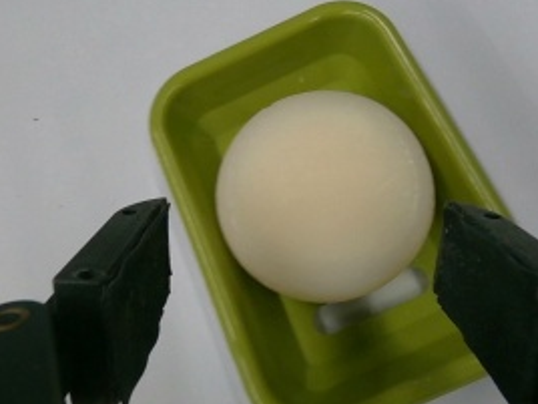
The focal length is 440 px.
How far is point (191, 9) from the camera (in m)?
0.207
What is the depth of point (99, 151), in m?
0.197
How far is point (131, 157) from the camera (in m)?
0.194
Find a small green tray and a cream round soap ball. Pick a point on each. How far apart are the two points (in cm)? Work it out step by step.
Small green tray: at (330, 382), depth: about 13.7 cm
Cream round soap ball: at (328, 191), depth: about 12.6 cm
Offset in the image plane: about 6.0 cm
Depth offset = 13.7 - 12.6 = 1.1 cm
Straight-line distance = sqrt(offset in the image plane^2 + depth offset^2) = sqrt(6.0^2 + 1.1^2) = 6.1 cm
